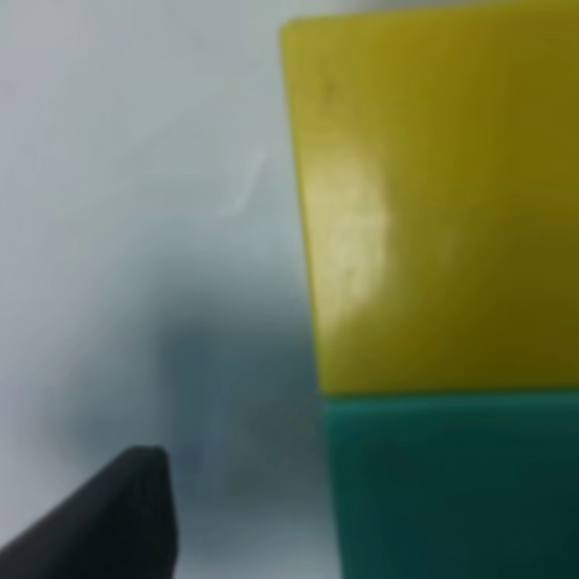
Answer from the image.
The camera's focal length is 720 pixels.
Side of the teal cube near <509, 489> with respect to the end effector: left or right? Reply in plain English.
Right, that's it.
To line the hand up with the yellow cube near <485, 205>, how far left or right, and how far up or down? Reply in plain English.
1.0 cm to the right and 5.1 cm up.
